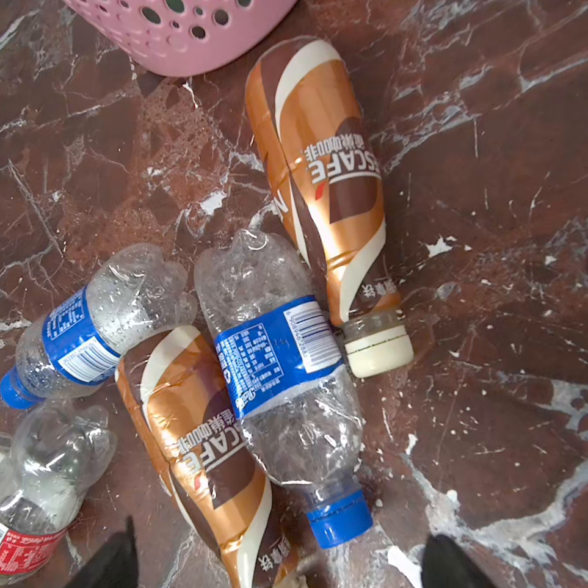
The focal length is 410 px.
Would the gripper's straight-line trajectory pass more than 4.1 cm from the blue label at (276, 354)? Answer yes or no.
Answer:
no
What displacement of the orange-brown wrapped bottle at (204, 454), in camera-frame left/right, up/down and forward/back, would make it coincide with the blue label at (276, 354)?
Answer:
right by 3.6 cm, up by 4.6 cm, forward by 0.4 cm
